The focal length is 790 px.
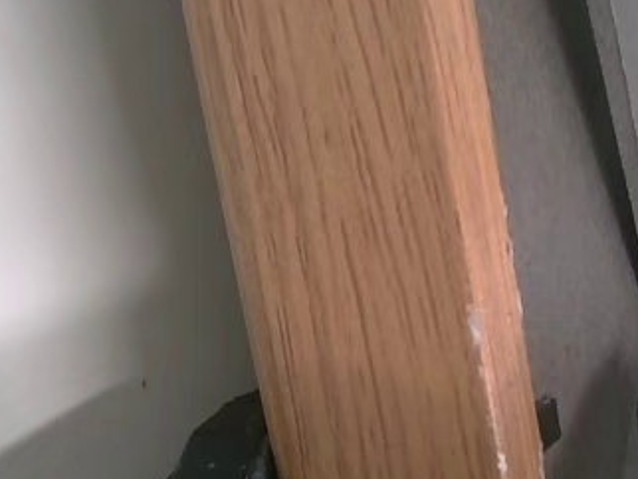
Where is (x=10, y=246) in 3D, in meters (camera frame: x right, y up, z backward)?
(-0.031, -0.001, -0.084)

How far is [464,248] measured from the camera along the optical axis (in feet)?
0.209

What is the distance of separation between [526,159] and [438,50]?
19mm

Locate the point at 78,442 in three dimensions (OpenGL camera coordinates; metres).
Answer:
(-0.025, -0.022, -0.086)

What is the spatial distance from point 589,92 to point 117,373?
67 mm

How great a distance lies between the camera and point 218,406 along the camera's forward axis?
0.324 ft

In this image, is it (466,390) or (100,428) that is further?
(100,428)

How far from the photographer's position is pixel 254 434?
0.263 ft

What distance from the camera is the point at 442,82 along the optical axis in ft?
0.214

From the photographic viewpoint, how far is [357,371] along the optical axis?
69 millimetres

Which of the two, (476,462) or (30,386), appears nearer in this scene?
(476,462)

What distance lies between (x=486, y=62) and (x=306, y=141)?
0.018 metres

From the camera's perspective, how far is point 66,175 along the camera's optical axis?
0.292 feet

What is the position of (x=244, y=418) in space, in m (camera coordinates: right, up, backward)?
(-0.008, -0.019, -0.084)

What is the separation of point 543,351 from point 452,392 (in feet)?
0.054

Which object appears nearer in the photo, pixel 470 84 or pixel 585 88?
pixel 470 84

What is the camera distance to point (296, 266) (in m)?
0.073

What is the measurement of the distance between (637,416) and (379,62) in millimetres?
68

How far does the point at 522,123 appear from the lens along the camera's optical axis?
0.262ft

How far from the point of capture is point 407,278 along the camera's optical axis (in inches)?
2.61

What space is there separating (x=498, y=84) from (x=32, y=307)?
0.052 m
